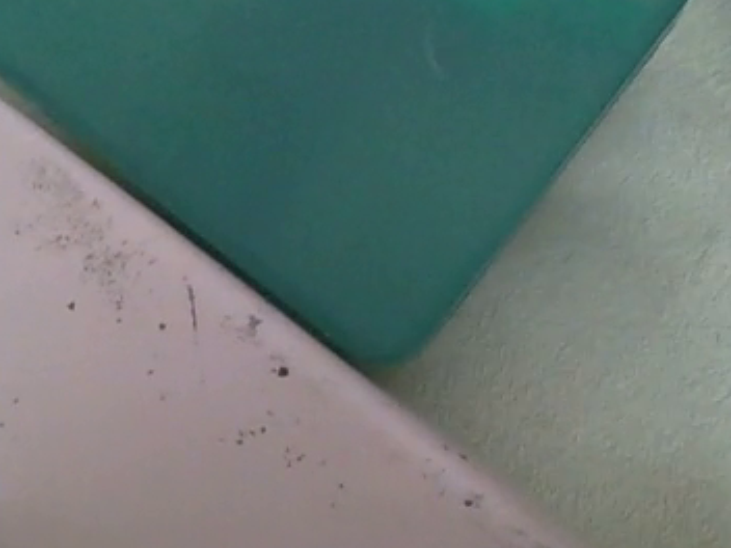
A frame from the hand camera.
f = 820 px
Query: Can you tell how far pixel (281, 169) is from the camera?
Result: 10.6 centimeters from the camera.
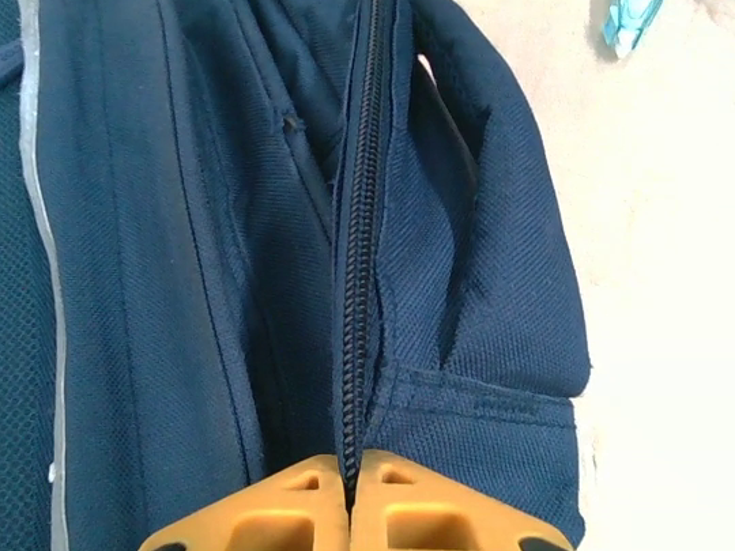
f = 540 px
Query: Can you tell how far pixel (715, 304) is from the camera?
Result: 20.6 centimeters from the camera.
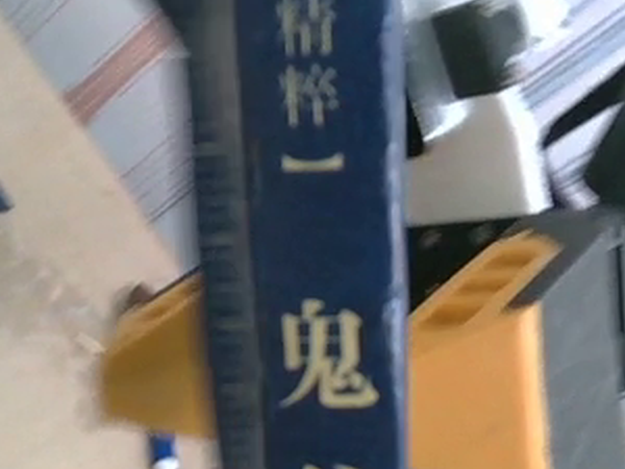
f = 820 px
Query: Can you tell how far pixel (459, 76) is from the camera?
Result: 20.2 centimeters from the camera.
